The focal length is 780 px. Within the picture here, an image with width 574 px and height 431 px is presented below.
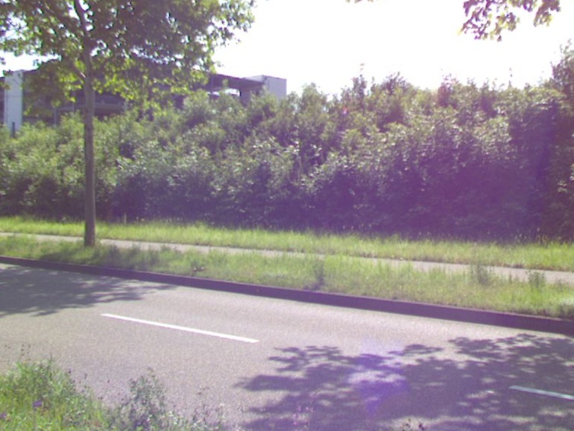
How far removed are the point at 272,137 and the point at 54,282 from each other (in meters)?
22.1

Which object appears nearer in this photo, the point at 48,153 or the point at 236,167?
the point at 236,167

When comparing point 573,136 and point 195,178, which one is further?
point 195,178

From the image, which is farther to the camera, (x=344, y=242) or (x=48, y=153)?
(x=48, y=153)

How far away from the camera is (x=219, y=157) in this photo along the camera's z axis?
3555 centimetres

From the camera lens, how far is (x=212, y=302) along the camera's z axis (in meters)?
12.2

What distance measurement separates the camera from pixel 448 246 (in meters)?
20.9

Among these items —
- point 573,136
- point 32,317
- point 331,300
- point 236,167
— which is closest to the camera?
point 32,317

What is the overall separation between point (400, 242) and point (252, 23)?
24.5 ft

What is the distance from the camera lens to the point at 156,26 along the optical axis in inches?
663

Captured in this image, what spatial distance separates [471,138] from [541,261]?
9.07 m

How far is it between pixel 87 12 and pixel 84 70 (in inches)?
206

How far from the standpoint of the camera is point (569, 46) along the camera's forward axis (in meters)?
27.3

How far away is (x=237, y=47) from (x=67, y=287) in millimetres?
9623

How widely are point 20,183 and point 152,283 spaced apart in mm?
32466

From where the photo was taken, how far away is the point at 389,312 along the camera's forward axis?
10962mm

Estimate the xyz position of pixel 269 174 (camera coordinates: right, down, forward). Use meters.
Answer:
(-0.68, -1.56, 30.51)

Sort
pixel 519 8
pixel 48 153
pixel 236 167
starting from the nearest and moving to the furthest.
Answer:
pixel 519 8 → pixel 236 167 → pixel 48 153

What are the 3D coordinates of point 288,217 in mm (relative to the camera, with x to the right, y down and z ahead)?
(71, 83, 29686)

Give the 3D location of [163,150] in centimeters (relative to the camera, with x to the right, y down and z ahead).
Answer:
(-658, -342, 4178)

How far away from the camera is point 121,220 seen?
35437 millimetres

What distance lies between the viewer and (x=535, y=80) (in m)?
29.4

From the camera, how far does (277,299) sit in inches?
491
